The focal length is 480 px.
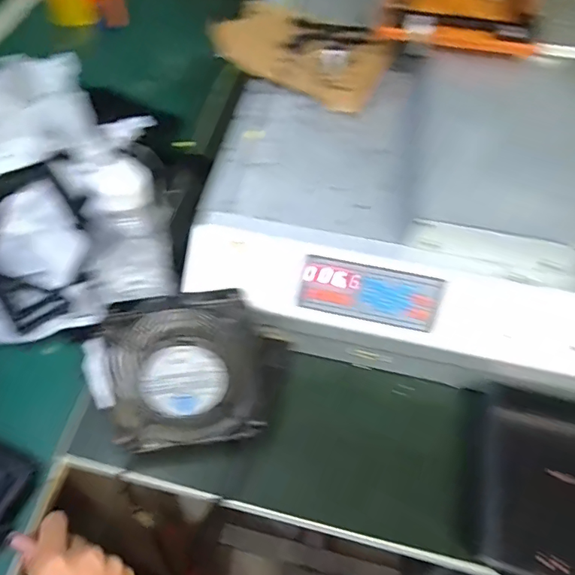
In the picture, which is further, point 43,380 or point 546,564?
point 43,380

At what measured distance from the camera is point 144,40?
0.831 m

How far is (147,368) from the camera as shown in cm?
35.4

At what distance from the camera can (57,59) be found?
480 millimetres

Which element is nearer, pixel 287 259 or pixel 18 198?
pixel 287 259

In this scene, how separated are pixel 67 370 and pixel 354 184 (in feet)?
1.041

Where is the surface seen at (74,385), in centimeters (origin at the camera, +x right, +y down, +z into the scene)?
(-20.1, 9.2, 42.4)

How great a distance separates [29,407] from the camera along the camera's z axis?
1.361ft

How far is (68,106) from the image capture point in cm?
49.8

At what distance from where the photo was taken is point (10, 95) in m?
0.498

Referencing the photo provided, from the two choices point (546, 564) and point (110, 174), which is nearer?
point (546, 564)

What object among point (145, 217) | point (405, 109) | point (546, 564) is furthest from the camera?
point (145, 217)

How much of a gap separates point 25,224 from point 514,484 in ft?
1.754

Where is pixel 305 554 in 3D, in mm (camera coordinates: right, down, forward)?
(36, 538, 938)

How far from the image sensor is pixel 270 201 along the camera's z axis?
1.419 ft

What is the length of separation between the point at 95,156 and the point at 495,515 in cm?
51.4

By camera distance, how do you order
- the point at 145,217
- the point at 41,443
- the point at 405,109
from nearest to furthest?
the point at 41,443
the point at 405,109
the point at 145,217

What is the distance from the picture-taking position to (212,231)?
0.400 metres

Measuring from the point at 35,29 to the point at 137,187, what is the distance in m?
0.498

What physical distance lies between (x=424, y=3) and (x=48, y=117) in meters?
0.410

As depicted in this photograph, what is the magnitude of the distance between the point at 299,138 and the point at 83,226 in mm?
253

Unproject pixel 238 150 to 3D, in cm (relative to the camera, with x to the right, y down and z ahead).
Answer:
(-4.8, -12.7, 46.2)

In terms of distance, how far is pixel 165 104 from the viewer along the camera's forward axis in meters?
0.735
